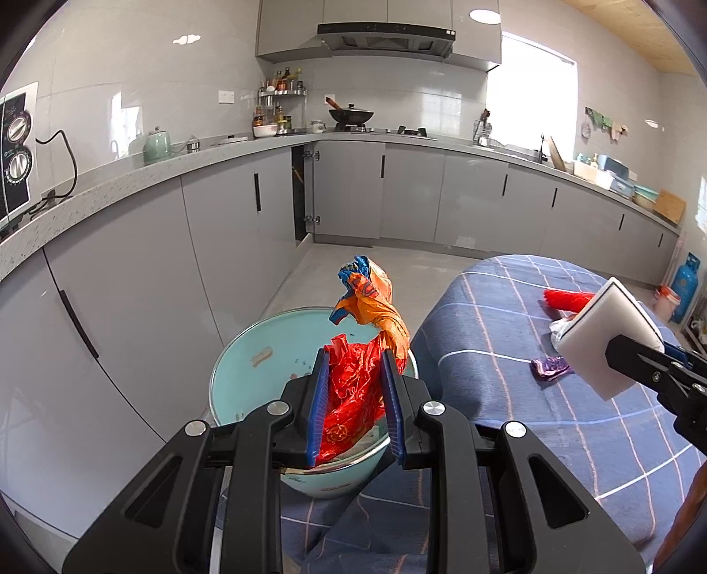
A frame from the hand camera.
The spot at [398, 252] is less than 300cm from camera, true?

Yes

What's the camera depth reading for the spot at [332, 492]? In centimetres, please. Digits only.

28.4

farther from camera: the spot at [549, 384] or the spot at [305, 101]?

spot at [305, 101]

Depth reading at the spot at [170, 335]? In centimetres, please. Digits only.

56.8

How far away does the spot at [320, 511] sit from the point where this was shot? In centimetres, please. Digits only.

30.4

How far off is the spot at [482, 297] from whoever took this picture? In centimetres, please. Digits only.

36.2

